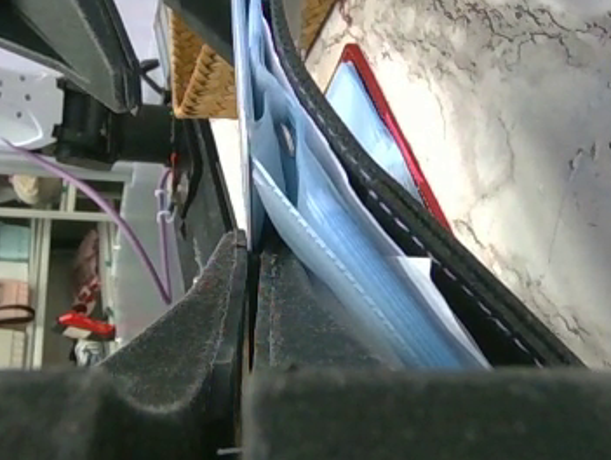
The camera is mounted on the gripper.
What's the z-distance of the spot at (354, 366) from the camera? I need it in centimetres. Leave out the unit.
8.1
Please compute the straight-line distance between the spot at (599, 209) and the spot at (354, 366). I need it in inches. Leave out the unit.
5.3
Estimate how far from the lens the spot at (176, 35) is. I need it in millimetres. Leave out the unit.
464
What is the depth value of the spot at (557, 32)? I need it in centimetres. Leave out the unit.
20.6
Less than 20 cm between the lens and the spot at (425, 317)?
Yes.
